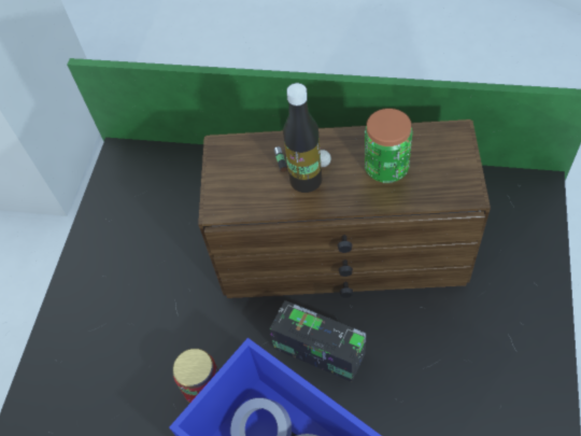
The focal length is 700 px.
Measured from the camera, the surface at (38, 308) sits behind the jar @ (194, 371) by 1.32 metres.
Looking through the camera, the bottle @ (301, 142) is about 1.15 metres away.
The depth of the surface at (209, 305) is 1.46 metres.
